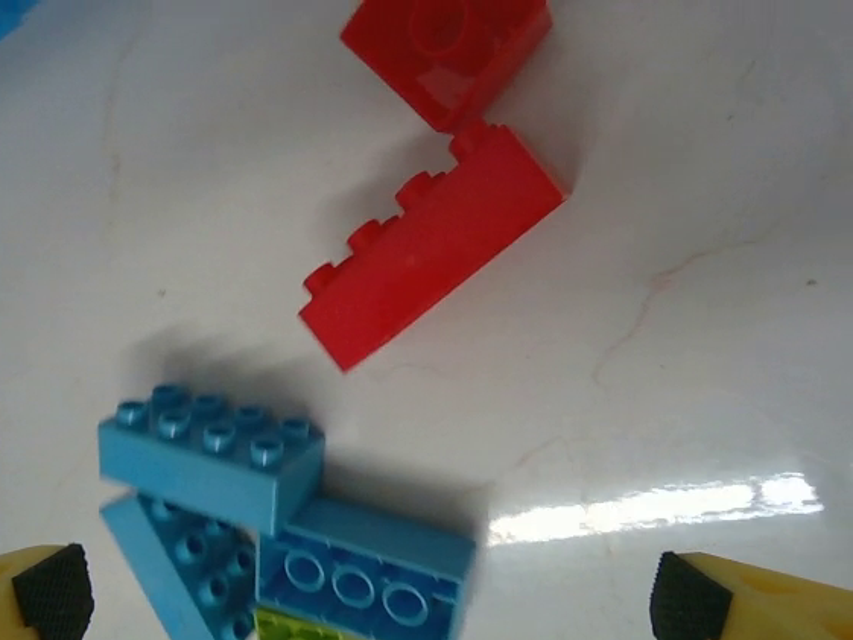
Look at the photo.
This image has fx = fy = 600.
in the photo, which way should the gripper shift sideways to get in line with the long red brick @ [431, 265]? right
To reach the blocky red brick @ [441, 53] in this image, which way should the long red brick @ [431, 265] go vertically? up
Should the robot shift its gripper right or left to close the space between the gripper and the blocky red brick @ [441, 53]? right
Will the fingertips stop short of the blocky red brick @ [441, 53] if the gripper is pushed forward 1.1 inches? Yes.
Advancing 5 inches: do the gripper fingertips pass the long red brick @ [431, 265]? Yes.
